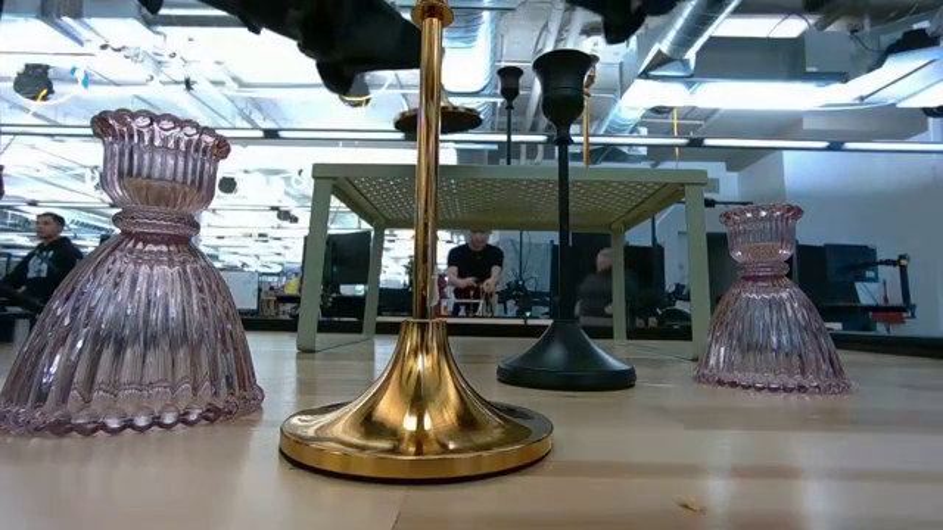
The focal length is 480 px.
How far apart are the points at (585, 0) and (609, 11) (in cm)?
2.1
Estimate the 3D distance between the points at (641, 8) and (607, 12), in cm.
5.5
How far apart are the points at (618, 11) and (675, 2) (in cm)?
4.1
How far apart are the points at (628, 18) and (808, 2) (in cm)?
13.1
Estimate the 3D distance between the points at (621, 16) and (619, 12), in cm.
0.8
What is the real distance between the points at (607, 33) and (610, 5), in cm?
7.6
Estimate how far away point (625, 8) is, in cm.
36.6
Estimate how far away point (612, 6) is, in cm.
36.5
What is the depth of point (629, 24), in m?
0.41
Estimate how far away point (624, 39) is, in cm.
42.8
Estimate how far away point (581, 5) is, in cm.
36.8
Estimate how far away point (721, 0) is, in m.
0.37
